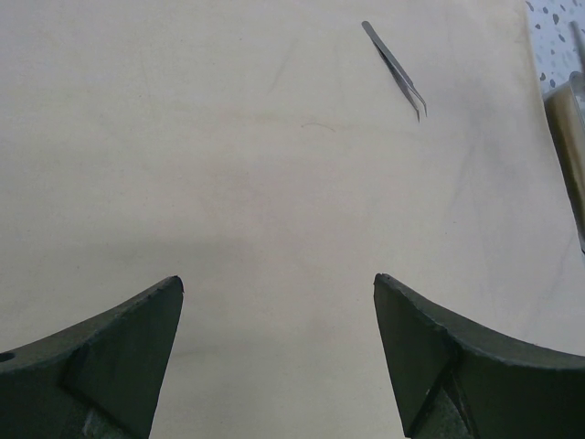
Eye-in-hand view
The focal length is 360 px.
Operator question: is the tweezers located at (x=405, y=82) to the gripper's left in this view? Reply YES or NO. NO
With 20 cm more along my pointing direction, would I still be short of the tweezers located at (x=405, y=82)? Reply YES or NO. YES
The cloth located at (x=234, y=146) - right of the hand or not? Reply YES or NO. NO
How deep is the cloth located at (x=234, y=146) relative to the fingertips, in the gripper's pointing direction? 139 mm
